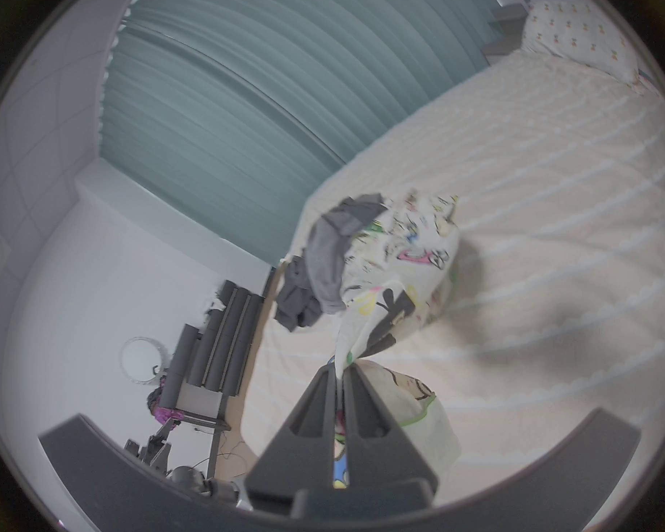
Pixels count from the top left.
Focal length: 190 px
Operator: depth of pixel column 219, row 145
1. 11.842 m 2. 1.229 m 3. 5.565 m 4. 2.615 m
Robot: 2. 1.229 m
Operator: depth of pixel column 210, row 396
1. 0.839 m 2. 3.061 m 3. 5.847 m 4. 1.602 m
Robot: 4. 1.602 m
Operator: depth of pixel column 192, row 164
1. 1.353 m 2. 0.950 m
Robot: 1. 1.353 m
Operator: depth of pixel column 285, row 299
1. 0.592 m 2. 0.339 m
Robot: 1. 0.592 m
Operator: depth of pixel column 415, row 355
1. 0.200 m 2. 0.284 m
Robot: 2. 0.284 m
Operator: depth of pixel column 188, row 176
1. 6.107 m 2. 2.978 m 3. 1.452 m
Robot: 3. 1.452 m
